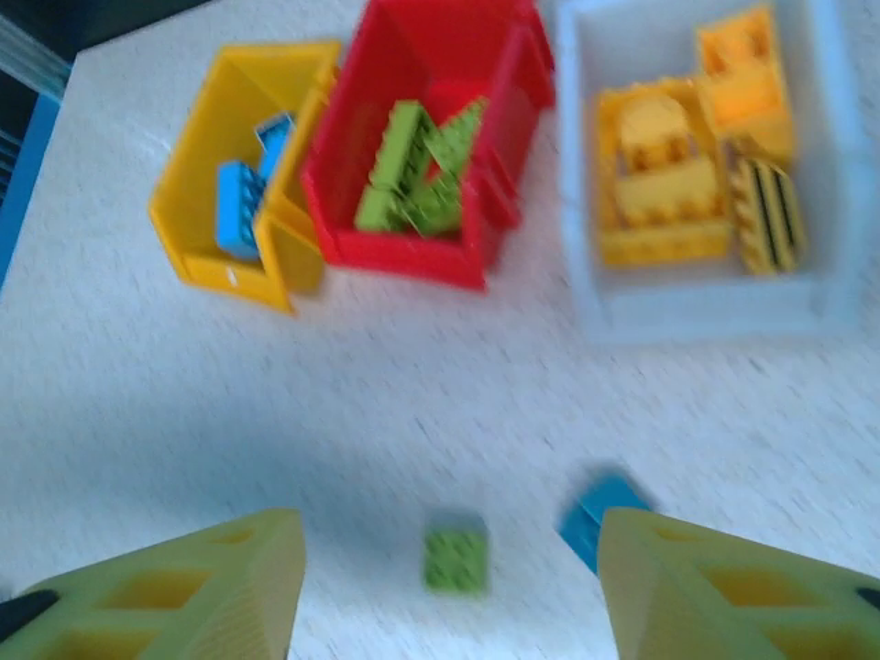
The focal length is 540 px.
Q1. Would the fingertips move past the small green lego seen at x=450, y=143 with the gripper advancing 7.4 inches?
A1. No.

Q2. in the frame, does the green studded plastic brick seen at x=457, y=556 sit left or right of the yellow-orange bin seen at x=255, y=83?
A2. Right.

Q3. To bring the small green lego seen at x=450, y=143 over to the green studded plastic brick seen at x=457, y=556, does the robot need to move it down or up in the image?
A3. Down.

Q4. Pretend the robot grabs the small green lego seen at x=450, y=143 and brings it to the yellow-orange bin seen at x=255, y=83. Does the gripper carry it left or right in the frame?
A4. Left.

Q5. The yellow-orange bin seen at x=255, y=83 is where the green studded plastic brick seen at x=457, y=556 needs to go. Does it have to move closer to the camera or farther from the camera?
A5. Farther.

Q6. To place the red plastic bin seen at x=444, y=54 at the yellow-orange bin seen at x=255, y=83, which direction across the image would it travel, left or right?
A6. Left.

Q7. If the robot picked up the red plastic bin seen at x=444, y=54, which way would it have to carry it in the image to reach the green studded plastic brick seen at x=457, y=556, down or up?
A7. Down.

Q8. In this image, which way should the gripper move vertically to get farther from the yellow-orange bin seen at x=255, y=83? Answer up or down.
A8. Down.

